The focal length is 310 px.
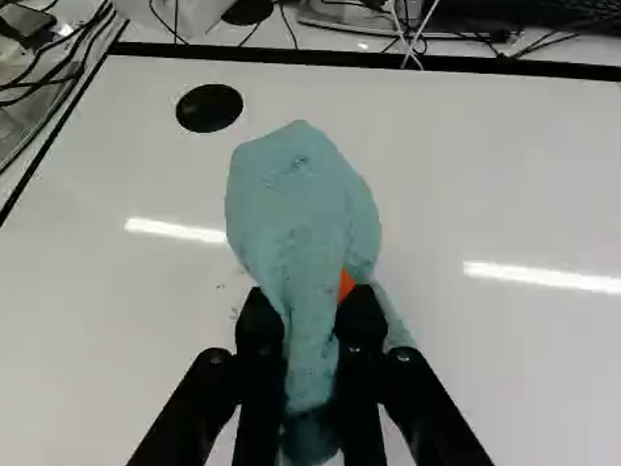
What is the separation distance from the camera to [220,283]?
0.292m

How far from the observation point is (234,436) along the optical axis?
239 millimetres

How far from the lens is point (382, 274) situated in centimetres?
29.7

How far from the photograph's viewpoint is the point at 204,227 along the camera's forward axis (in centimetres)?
32.0

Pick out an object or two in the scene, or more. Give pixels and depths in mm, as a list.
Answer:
- round black grommet (209, 109): 391 mm
- green towel (301, 204): 129 mm

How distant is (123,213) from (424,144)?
342 millimetres

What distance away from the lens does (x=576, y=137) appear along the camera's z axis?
36.2 centimetres

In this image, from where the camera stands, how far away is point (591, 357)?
26.0 cm

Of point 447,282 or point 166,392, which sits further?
point 447,282

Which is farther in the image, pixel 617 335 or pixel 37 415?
pixel 617 335

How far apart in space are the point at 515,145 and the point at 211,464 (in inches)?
16.84

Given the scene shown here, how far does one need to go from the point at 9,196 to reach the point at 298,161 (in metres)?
0.446

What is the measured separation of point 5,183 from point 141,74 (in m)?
0.226

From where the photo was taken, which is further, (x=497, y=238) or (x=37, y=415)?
(x=497, y=238)

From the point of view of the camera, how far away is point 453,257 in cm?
30.1

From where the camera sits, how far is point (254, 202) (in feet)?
0.447

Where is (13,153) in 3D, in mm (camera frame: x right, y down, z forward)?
(-402, -108, 410)

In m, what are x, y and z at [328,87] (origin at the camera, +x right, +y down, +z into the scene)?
(0.023, -0.191, 0.405)
